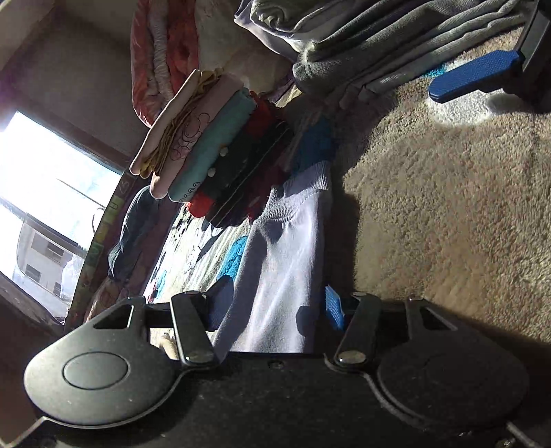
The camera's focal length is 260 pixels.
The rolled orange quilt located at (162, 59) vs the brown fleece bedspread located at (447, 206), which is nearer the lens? The brown fleece bedspread
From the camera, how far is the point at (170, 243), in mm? About 804 mm
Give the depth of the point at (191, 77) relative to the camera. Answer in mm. About 273 mm
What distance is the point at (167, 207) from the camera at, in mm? About 1182 mm
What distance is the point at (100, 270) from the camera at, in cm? About 141.3 cm
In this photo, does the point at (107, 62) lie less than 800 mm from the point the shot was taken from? No
